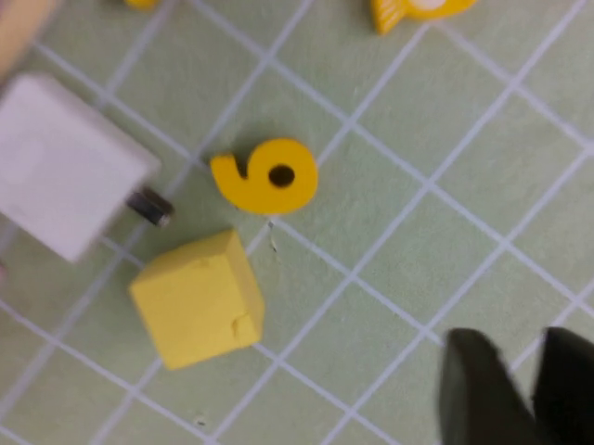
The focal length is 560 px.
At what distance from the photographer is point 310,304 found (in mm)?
222

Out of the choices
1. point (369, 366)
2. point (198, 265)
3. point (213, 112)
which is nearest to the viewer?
point (198, 265)

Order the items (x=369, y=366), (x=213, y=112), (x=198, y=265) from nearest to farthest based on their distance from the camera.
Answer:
1. (x=198, y=265)
2. (x=213, y=112)
3. (x=369, y=366)

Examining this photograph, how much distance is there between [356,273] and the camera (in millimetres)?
220

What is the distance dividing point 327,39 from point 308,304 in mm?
100

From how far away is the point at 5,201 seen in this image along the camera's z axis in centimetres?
18.4

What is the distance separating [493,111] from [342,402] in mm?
129

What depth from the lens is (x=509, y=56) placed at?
0.203 m

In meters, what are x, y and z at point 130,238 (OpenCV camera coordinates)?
(-0.064, 0.004, 0.216)

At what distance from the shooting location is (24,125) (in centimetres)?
18.0

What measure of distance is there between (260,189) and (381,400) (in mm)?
102

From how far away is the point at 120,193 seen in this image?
0.605 feet

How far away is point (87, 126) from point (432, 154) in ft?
0.396

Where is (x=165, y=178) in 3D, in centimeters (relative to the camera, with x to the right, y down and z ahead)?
(-5.0, -1.9, 21.1)

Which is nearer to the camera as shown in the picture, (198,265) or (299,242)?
(198,265)

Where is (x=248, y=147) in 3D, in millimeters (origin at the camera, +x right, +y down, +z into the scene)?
(-19, -30, 209)

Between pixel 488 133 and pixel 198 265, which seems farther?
pixel 488 133

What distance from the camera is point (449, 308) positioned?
0.223m

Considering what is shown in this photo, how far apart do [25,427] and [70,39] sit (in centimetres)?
15.5

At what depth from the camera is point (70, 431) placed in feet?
0.764

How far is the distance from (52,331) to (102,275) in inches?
1.22

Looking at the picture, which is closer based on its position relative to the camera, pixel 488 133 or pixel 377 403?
pixel 488 133

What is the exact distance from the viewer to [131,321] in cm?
22.3
